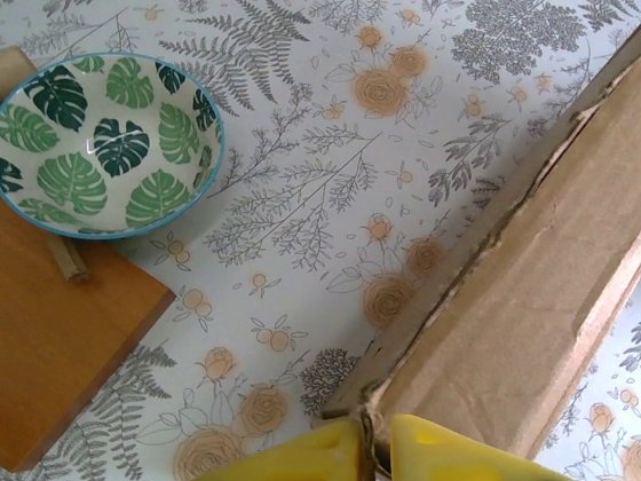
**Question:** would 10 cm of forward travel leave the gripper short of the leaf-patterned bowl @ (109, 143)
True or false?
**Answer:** True.

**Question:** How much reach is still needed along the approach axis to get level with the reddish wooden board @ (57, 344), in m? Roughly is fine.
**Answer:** 0.14 m.

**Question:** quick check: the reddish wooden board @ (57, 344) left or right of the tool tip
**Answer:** Left.

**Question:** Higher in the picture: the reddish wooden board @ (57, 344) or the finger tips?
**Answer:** The reddish wooden board @ (57, 344).

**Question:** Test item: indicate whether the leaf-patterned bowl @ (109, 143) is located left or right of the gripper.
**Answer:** Left.

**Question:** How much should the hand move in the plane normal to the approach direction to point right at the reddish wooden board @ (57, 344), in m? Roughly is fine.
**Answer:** 0.18 m to the left, then 0.07 m down.

